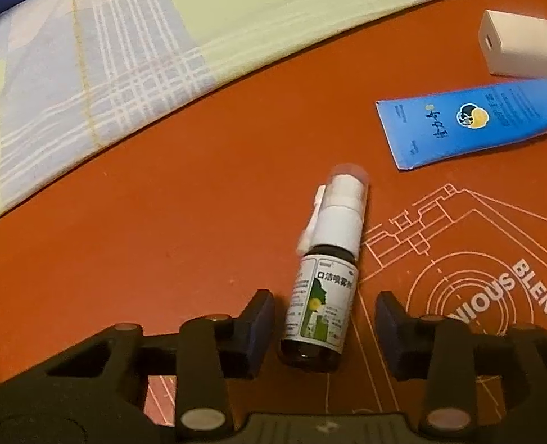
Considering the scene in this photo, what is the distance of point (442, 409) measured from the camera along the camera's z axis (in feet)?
0.202

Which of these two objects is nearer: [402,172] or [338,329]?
[338,329]

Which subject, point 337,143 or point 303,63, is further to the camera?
point 303,63

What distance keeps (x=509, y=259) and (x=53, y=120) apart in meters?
0.269

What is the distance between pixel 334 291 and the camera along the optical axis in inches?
6.05

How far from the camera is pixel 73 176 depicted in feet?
0.716

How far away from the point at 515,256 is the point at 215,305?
14.0 centimetres

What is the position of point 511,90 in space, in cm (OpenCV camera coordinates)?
(13.2, -7.4, 19.9)

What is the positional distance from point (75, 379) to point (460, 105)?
0.215 meters

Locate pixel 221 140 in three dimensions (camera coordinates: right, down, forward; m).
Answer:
(-0.028, -0.042, 0.217)

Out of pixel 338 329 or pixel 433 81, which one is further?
pixel 433 81

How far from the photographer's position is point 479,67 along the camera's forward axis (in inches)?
8.90

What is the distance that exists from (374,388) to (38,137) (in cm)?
23.3

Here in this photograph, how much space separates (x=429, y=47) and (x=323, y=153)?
0.356ft

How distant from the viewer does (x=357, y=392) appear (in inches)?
6.19

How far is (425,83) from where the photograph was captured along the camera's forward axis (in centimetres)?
22.3

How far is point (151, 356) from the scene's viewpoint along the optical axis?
3.76 inches

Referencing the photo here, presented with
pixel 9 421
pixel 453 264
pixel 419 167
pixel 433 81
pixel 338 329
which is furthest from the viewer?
pixel 433 81

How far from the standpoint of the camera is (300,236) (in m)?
0.186

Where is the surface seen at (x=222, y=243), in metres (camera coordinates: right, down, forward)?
(-0.024, 0.010, 0.192)

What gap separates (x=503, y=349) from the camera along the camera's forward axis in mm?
82

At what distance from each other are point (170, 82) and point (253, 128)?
0.206 ft

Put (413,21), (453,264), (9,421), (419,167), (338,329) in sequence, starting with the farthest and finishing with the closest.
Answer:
(413,21)
(419,167)
(453,264)
(338,329)
(9,421)
